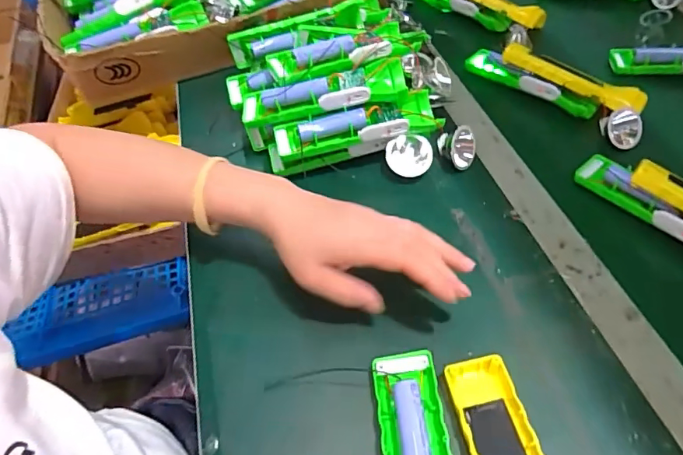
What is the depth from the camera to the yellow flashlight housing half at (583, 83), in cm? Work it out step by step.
Edge pixels: (502, 55), (645, 107)
Actual size across the line of sight ≈ 17.6 cm
Apparent size = √((645 − 502)² + (107 − 55)²) = 152 px
Focal length ≈ 470 px
Distance from the camera = focal length × actual size / apparent size = 470 × 17.6 / 152 = 54.4 cm
